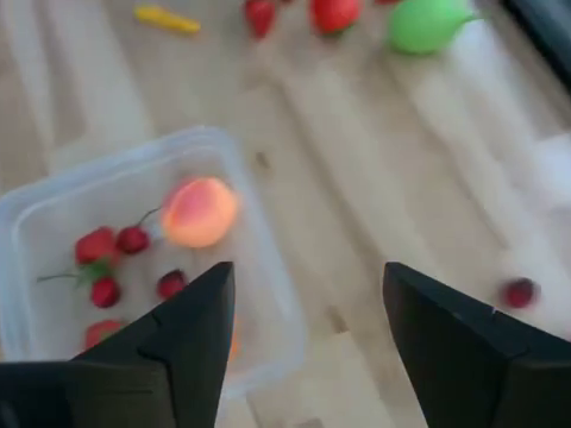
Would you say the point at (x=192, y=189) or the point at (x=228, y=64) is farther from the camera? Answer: point at (x=228, y=64)
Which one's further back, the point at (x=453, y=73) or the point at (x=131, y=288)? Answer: point at (x=453, y=73)
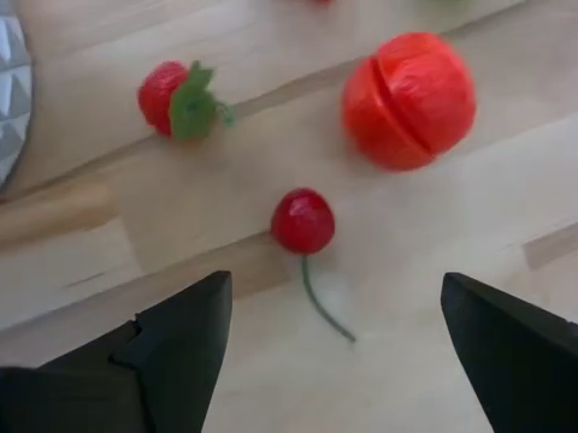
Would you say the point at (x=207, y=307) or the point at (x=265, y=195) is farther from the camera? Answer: point at (x=265, y=195)
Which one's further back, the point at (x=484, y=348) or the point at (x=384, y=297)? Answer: point at (x=384, y=297)
